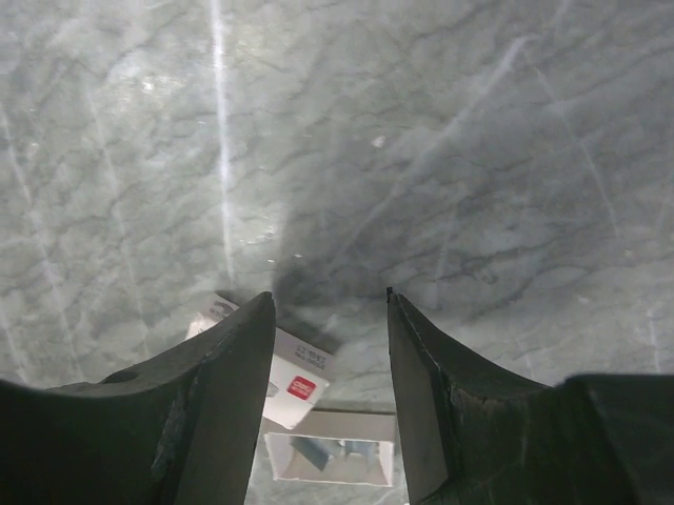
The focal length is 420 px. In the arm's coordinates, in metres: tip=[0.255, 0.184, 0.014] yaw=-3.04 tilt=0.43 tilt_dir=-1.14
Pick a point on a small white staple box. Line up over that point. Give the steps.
Small white staple box: at (300, 367)
Going straight down, the gripper lands at: (331, 297)
Error right in the picture ≈ -0.008 m
Error up in the picture ≈ -0.022 m
Picture right, in the arm's axes = (cos(yaw), sin(yaw)) = (cos(-3.04), sin(-3.04)) = (-0.995, -0.101)
Picture up, in the arm's axes = (-sin(yaw), cos(yaw)) = (0.101, -0.995)
Move = error right · picture right + error up · picture up = -0.008 · (-0.995, -0.101) + (-0.022) · (0.101, -0.995) = (0.006, 0.023) m
Target = tip + move = (0.255, 0.184) + (0.006, 0.023) = (0.261, 0.207) m
Distance to move = √(0.006² + 0.023²) = 0.024 m
Lined up already (within 0.02 m)? 0.024 ≥ 0.02, so no
